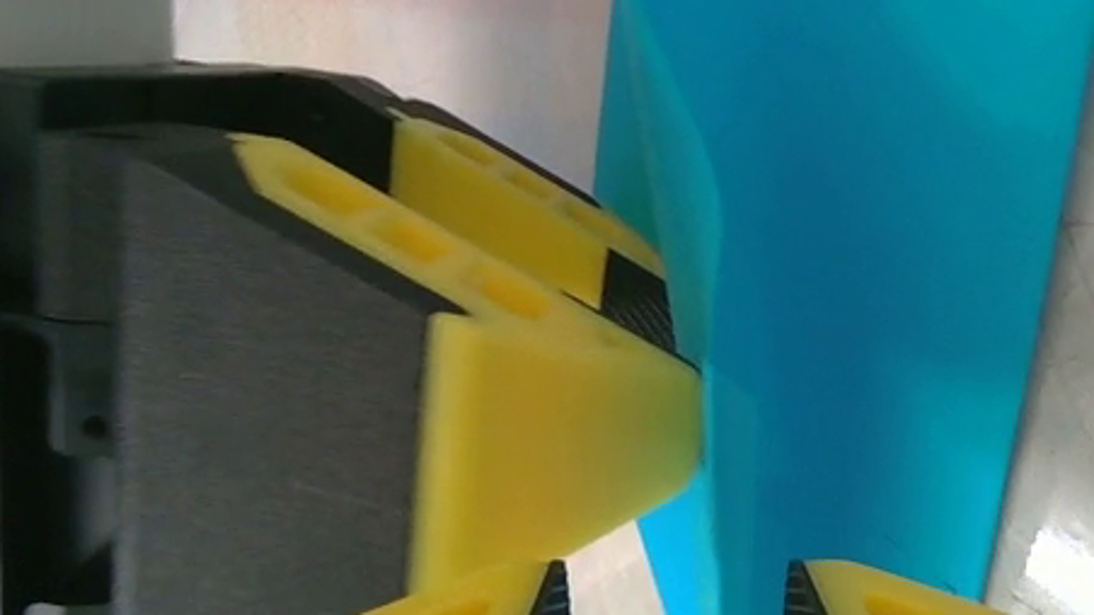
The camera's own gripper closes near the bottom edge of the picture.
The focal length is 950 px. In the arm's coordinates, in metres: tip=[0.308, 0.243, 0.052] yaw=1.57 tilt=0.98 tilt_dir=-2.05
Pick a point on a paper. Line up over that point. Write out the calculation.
Paper: pixel (891, 102)
Where the gripper would land: (941, 518)
Offset right in the image ~ -0.007 m
Offset up in the image ~ 0.051 m
Image right, in the arm's axes = (cos(yaw), sin(yaw)) = (cos(1.57), sin(1.57)) = (0.001, 1.000)
Image up, in the arm's axes = (-sin(yaw), cos(yaw)) = (-1.000, 0.001)
Move = offset right * image right + offset up * image up = -0.007 * (0.001, 1.000) + 0.051 * (-1.000, 0.001) = (-0.051, -0.007) m
New position = tip + move = (0.308, 0.243) + (-0.051, -0.007) = (0.257, 0.236) m
Distance to move = sqrt((-0.051)**2 + (-0.007)**2) = 0.051 m
Lined up before the move (within 0.02 m)? 0.051 >= 0.02, so no
